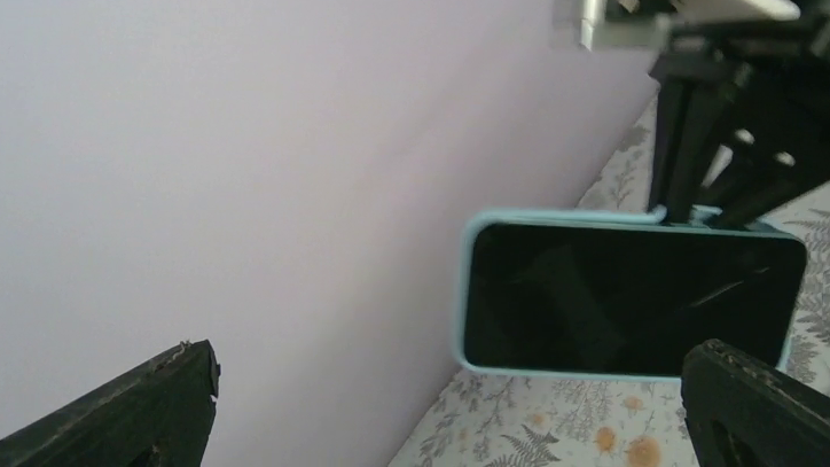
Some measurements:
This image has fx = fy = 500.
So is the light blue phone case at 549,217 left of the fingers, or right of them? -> That's right.
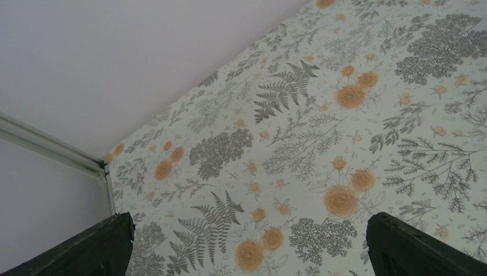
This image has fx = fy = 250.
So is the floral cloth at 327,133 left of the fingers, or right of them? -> That's right.
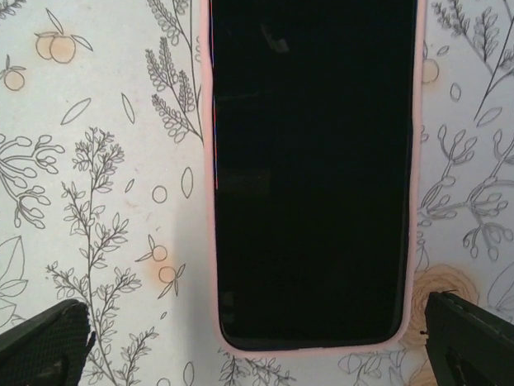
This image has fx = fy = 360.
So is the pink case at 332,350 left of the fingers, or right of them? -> That's right.
